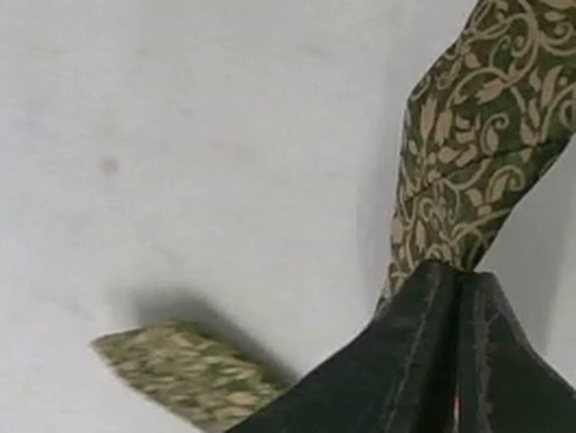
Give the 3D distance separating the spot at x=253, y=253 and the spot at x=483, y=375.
14.8 cm.
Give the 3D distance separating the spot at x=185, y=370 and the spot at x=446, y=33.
11.7 cm.
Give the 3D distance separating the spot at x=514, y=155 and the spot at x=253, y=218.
8.9 cm.
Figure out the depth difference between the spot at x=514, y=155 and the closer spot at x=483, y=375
6.6 cm.
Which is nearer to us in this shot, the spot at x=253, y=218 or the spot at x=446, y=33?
The spot at x=446, y=33.
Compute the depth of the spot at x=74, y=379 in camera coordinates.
28.3 cm.
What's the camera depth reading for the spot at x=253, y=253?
24.1 cm.
